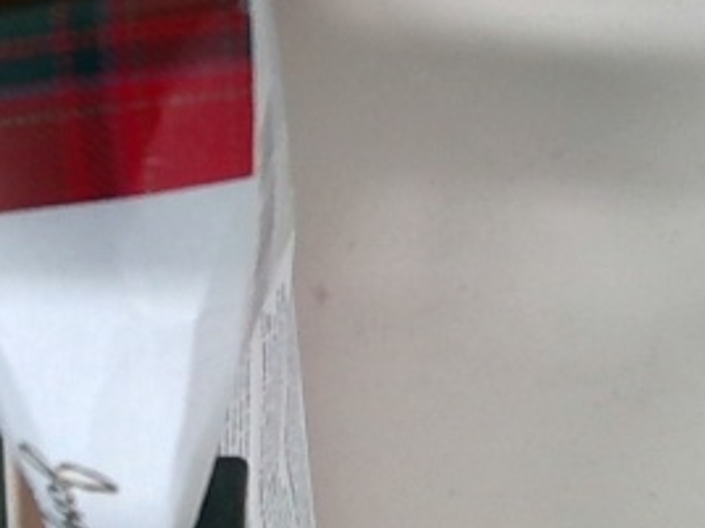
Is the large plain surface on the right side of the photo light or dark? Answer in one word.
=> Light
Estimate how far from the lens the spot at (474, 432) is. I need it in inches. Round it.
=> 10 inches
If you measured straight from the spot at (96, 219) to the spot at (666, 59) with a ruler, what would you get? I need it in inches. Round it.
=> 7 inches
Give the depth of the spot at (96, 219) relative to the camera. I need it in inches. Round it.
=> 4 inches
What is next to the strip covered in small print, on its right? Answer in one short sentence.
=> A plain pale surface is to the right of the printed strip.
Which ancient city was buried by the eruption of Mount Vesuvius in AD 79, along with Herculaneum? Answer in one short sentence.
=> Pompeii was buried by the eruption along with Herculaneum.
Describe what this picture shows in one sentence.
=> A blurry close-up shows something white with a red and green tartan part on the left, a strip of printed paper beside it, a bit of twisted metal wire at the bottom, and a plain pale surface on the right.
